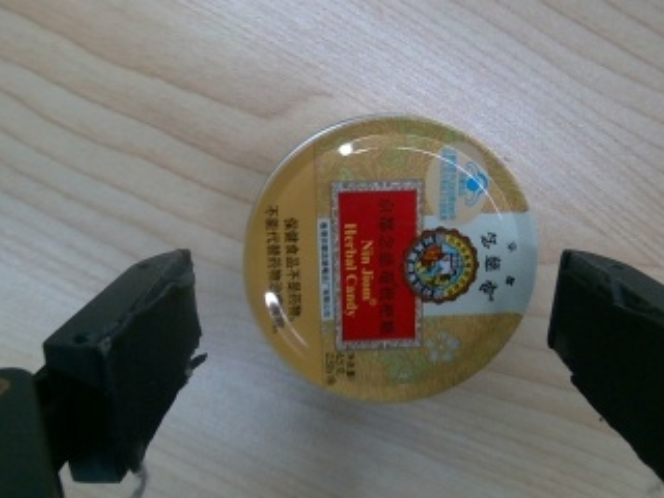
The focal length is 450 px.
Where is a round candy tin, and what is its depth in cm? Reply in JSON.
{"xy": [391, 256], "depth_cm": 10.6}
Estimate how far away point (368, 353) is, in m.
0.111
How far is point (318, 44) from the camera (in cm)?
12.0
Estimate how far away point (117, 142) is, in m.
0.124
